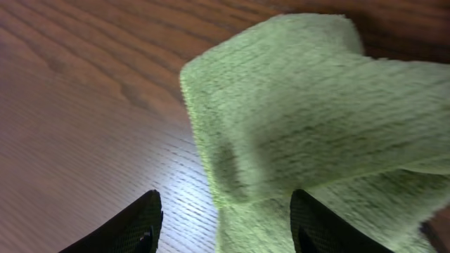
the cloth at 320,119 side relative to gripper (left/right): right
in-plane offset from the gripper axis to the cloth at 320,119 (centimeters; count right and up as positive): 4.0, 3.4
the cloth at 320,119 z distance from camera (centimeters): 9.3
